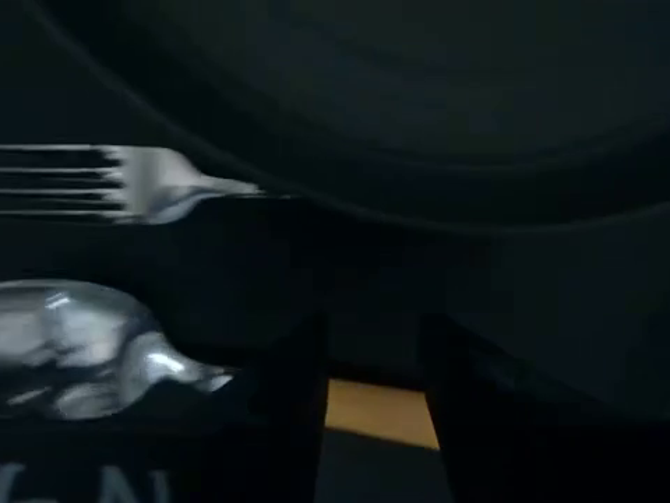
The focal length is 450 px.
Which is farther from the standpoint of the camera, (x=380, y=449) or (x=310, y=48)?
(x=380, y=449)

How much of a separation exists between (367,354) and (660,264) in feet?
0.331

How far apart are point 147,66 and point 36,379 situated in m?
0.096

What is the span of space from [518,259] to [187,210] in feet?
0.335

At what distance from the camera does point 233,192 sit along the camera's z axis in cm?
13.0

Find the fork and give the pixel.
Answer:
(99, 183)

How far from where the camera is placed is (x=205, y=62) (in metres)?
0.122

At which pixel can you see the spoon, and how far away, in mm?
(43, 351), 132 mm

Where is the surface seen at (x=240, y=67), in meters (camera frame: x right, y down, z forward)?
(-0.026, -0.050, 0.123)

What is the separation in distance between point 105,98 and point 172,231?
1.58 inches

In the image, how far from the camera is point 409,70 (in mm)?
128

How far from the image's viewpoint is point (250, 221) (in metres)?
0.133

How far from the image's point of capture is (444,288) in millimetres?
142

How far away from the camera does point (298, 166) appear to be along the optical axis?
122mm

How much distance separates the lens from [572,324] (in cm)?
14.8

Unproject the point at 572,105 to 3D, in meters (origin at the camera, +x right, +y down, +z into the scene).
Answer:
(0.069, -0.042, 0.130)

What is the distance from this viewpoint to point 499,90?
0.425ft
